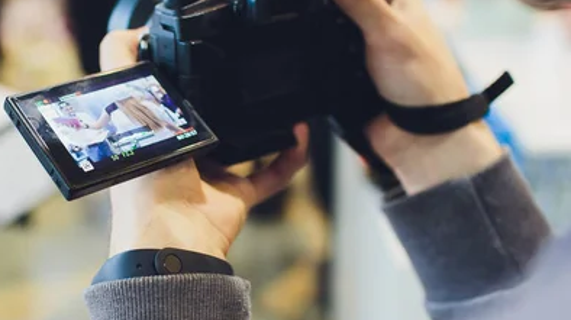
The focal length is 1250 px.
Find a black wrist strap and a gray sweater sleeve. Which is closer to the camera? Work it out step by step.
Black wrist strap: at (160, 265), depth ≈ 58.3 cm
Gray sweater sleeve: at (470, 239), depth ≈ 69.2 cm
Depths: 58.3 < 69.2
Closer to the camera: black wrist strap
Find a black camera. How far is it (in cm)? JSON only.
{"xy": [209, 76], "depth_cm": 68.0}
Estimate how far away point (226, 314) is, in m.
0.571
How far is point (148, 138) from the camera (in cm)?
63.8
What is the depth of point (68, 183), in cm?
60.9
